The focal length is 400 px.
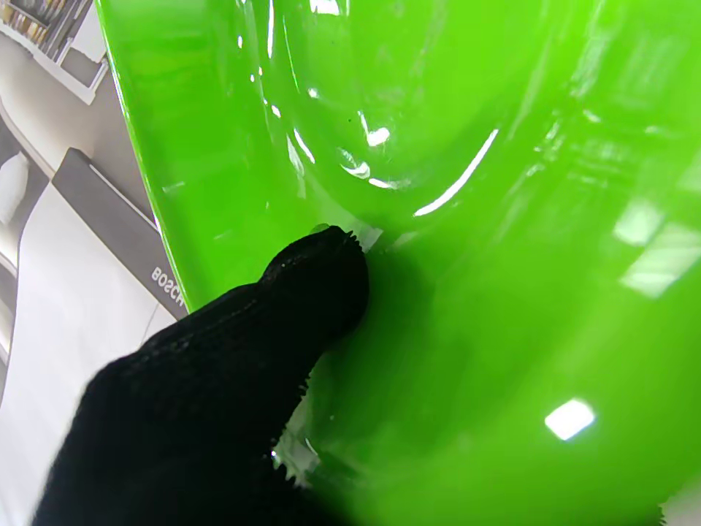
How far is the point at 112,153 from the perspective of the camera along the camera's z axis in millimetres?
434

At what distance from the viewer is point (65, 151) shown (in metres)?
0.471

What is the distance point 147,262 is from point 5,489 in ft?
1.444

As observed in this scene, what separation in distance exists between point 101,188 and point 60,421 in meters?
0.279

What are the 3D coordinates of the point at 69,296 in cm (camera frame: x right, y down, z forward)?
(-31.0, 3.7, 43.9)

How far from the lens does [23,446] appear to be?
51.2 cm

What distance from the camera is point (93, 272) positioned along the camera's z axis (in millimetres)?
416

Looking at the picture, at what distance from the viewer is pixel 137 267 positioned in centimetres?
38.6

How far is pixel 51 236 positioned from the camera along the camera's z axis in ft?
1.494

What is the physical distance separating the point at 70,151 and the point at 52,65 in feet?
0.533

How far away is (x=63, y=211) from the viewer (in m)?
0.449

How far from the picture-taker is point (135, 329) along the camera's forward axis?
0.379m

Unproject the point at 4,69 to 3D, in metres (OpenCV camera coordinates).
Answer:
(-0.528, -0.295, 0.618)

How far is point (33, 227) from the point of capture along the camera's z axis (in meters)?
0.476

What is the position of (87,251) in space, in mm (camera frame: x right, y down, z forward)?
(-279, -12, 424)

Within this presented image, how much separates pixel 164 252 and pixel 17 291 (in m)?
0.282
